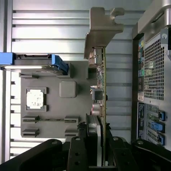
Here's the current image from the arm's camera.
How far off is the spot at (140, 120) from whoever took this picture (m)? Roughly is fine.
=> It's about 0.36 m away.
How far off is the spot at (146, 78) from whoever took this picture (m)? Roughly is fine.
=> It's about 0.31 m away.
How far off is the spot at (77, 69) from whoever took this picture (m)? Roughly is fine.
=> It's about 0.38 m away.
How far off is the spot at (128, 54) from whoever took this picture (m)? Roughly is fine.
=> It's about 0.38 m away.
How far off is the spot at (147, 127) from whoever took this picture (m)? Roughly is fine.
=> It's about 0.34 m away.
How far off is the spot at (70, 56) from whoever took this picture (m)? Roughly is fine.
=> It's about 0.38 m away.
